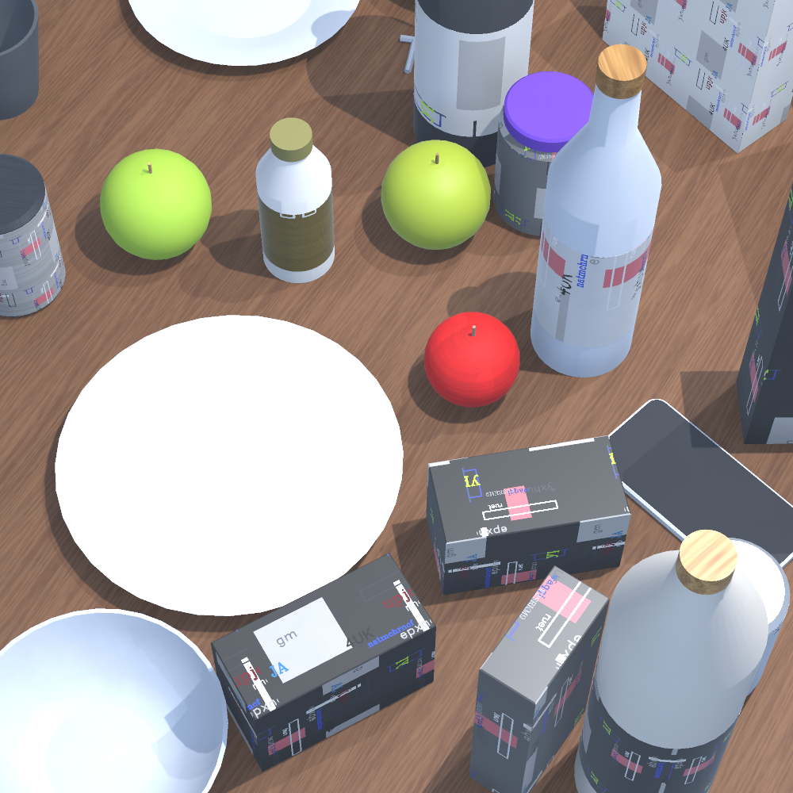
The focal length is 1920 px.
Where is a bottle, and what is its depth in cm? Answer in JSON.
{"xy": [672, 671], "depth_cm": 103.0}
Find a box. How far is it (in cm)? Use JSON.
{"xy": [526, 514], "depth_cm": 127.1}
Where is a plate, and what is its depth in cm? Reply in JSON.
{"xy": [228, 465], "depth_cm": 137.4}
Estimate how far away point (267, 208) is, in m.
1.397
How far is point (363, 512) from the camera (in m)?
1.342
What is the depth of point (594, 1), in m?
1.620
